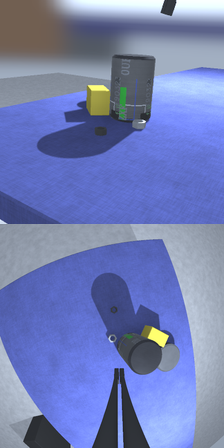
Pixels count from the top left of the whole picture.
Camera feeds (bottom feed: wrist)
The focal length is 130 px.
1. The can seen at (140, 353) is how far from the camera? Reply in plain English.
Looking through the camera, the can seen at (140, 353) is about 24.1 cm away.
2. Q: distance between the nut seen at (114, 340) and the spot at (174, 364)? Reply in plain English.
Straight-line distance, the nut seen at (114, 340) to the spot at (174, 364): 19.3 cm.
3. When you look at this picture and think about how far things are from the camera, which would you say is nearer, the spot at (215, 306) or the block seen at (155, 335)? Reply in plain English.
Comparing how far the spot at (215, 306) and the block seen at (155, 335) are from the camera, the nearer is the block seen at (155, 335).
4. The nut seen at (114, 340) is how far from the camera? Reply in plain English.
The camera depth at the nut seen at (114, 340) is 33.5 cm.
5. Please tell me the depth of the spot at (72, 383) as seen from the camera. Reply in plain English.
The distance between the lens and the spot at (72, 383) is 34.1 cm.
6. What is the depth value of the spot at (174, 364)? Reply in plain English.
Measured from the camera, the spot at (174, 364) is 34.8 cm away.
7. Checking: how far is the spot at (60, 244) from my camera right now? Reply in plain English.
The estimated depth of the spot at (60, 244) from the camera is 87.9 cm.
